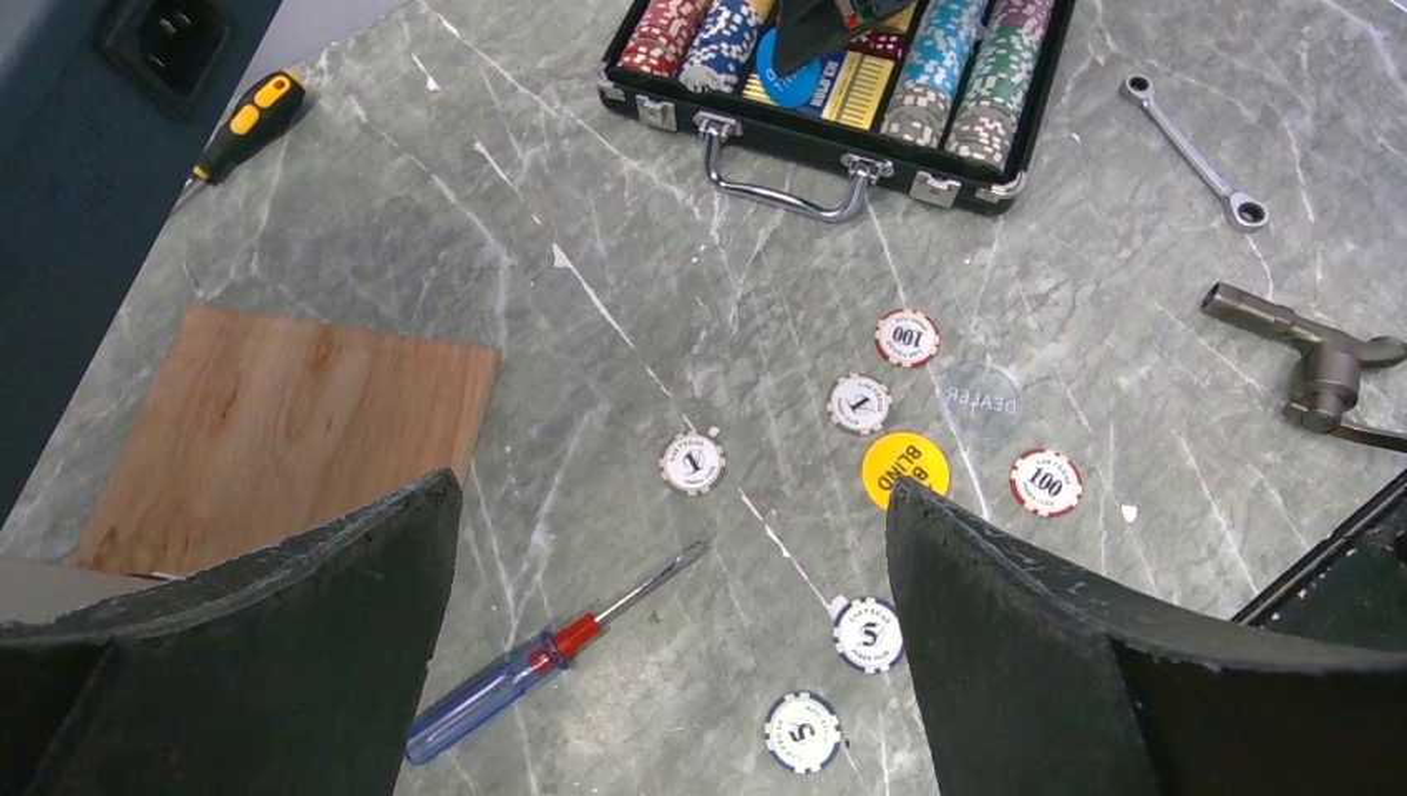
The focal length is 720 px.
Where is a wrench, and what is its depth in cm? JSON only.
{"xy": [1243, 208], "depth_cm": 46.5}
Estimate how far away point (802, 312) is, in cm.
46.5
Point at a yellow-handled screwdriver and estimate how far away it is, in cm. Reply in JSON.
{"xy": [261, 120], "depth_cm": 52.3}
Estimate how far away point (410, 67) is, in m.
0.558
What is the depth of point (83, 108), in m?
0.152
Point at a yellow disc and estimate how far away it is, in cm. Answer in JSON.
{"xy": [901, 455], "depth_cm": 42.3}
